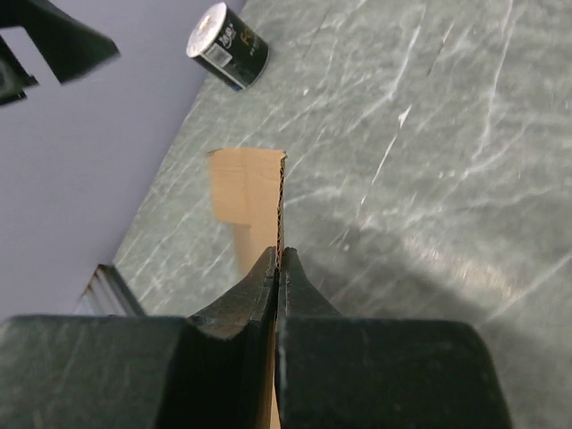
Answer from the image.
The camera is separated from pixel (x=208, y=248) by 21.2 in.
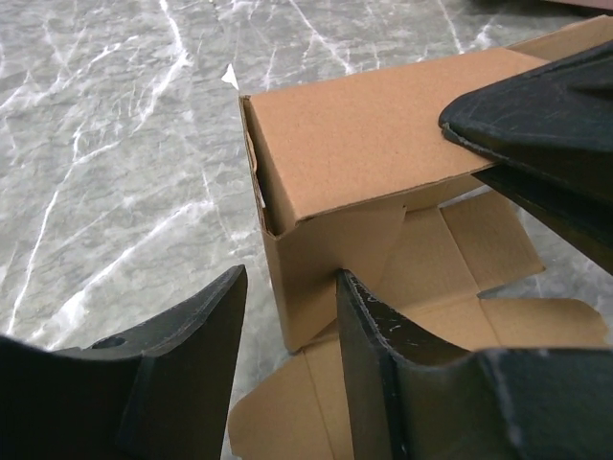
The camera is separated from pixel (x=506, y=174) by 4.6 in.
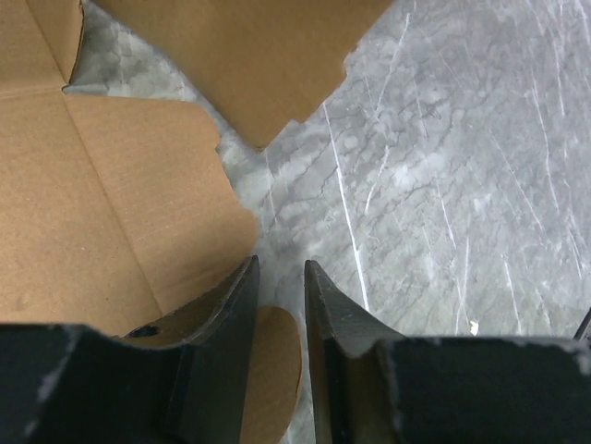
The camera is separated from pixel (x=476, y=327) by 8.5 in.
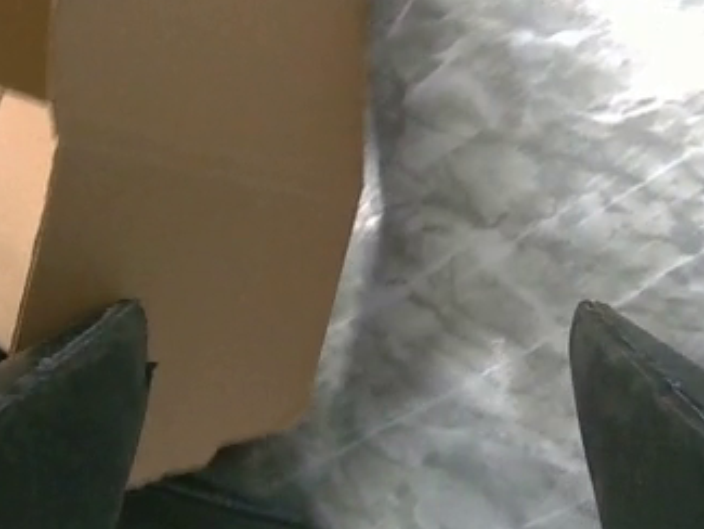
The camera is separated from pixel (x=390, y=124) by 8.5 in.
